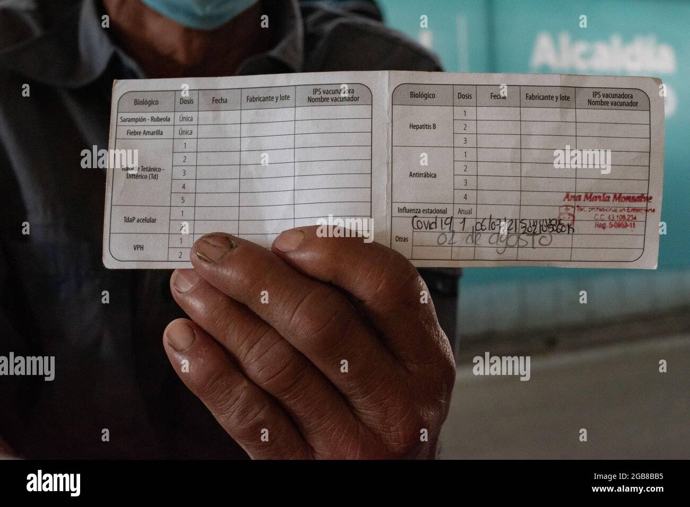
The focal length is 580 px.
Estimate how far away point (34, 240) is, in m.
0.229
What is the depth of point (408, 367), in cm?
18.3
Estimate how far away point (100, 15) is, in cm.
22.9
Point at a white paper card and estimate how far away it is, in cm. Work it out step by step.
Position in the image: (393, 166)
Edges: (111, 162), (662, 170)
Apparent span = √((662 - 111)² + (170 - 162)²) = 551 px
Actual span ≈ 17.5 cm
Distance = focal length · actual span / apparent span = 580 · 17.5 / 551 = 18.4 cm
